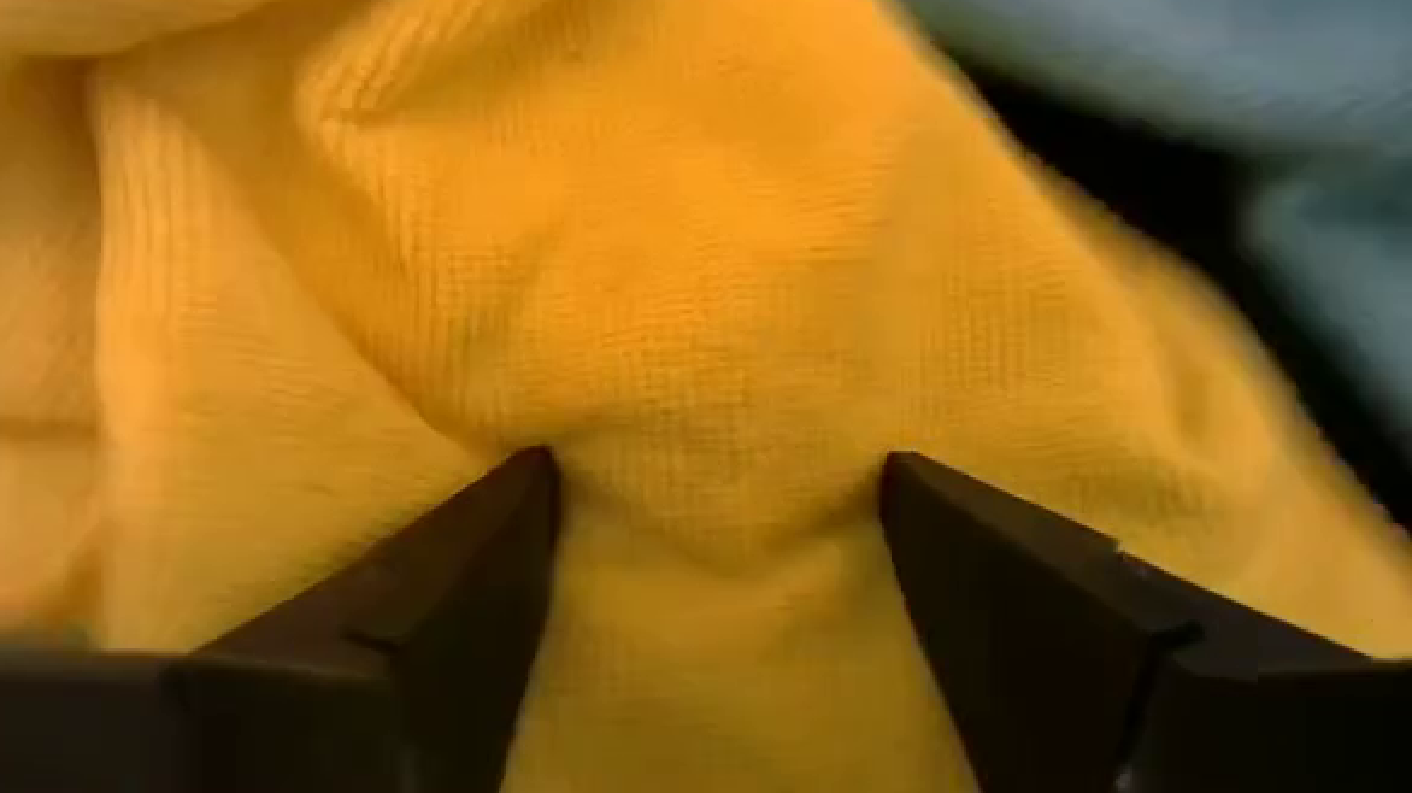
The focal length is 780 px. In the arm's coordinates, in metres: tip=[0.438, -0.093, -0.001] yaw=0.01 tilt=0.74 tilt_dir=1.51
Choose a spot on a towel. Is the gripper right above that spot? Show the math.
Towel: at (1222, 34)
Going straight down, the gripper lands at: (719, 503)
Offset right in the image ≈ 0.070 m
Offset up in the image ≈ 0.061 m
Image right, in the arm's axes = (cos(yaw), sin(yaw)) = (cos(0.01), sin(0.01)) = (1.000, 0.010)
Image up, in the arm's axes = (-sin(yaw), cos(yaw)) = (-0.010, 1.000)
Move = offset right × image right + offset up × image up = 0.070 × (1.000, 0.010) + 0.061 × (-0.010, 1.000) = (0.069, 0.062) m
New position = tip + move = (0.438, -0.093) + (0.069, 0.062) = (0.507, -0.031) m
Length of the move = √(0.069² + 0.062²) = 0.093 m
Lined up (within 0.02 m)? 0.093 ≥ 0.02, so no
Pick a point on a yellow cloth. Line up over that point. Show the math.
Yellow cloth: at (365, 203)
Going straight down, the gripper lands at: (719, 503)
Offset right in the image ≈ -0.047 m
Offset up in the image ≈ 0.032 m
Image right, in the arm's axes = (cos(yaw), sin(yaw)) = (cos(0.01), sin(0.01)) = (1.000, 0.010)
Image up, in the arm's axes = (-sin(yaw), cos(yaw)) = (-0.010, 1.000)
Move = offset right × image right + offset up × image up = -0.047 × (1.000, 0.010) + 0.032 × (-0.010, 1.000) = (-0.047, 0.032) m
New position = tip + move = (0.438, -0.093) + (-0.047, 0.032) = (0.391, -0.061) m
Length of the move = √((-0.047)² + 0.032²) = 0.057 m
Already lined up (within 0.02 m)? 0.057 ≥ 0.02, so no
